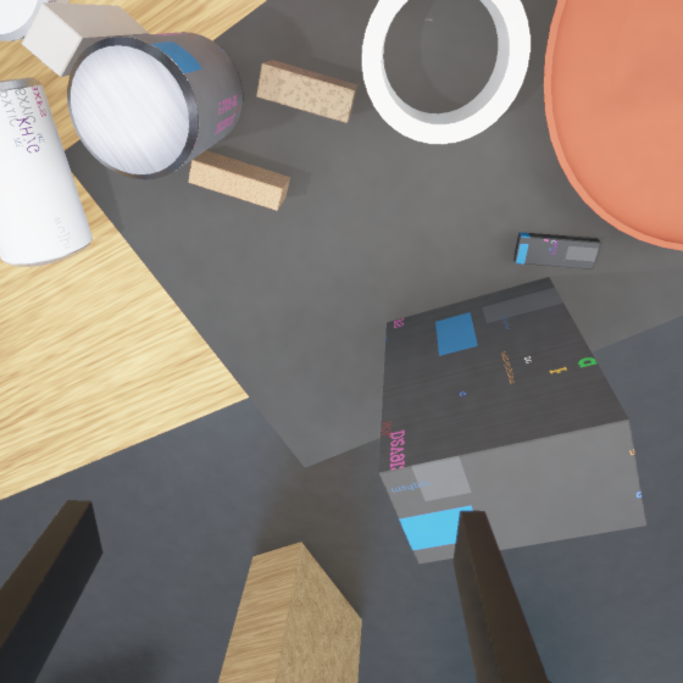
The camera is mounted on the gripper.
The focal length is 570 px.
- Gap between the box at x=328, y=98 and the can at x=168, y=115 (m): 0.017m
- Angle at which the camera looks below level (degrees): 60 deg
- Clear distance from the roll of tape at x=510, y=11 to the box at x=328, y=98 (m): 0.009m
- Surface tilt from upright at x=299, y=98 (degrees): 90 deg
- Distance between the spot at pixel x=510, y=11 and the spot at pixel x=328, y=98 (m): 0.117m
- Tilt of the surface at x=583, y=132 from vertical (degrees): 70 deg
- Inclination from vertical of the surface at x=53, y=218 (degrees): 38 deg
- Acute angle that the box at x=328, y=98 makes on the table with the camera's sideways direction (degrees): 15 deg
